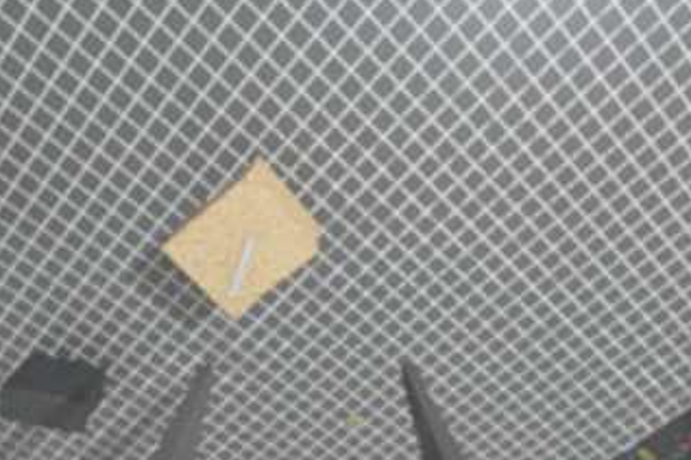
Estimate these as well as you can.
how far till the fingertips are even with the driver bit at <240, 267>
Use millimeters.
120
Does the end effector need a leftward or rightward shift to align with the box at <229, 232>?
left
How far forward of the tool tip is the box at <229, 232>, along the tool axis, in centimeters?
12.4
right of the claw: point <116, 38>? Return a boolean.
false
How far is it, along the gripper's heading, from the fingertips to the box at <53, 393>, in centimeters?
14.3
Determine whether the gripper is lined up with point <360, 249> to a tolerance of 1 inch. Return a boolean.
false
